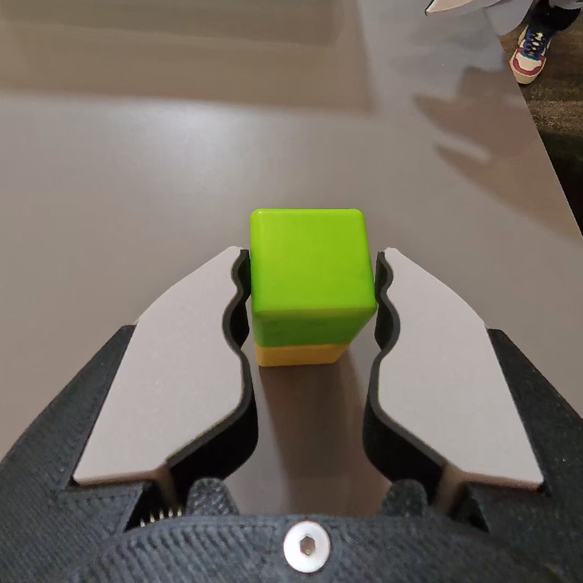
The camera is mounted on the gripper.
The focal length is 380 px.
Relative to the camera, the grey table at 55,175 sits at a depth of 234 mm.
From the viewpoint of this photo, the shoe at 529,57 is 1296 mm away.
Taking depth into account, the yellow cube at 297,354 and the grey table at 55,175 are 183 mm apart.
The lime-green cube at 312,264 and the spot at 306,508 are 117 mm apart.
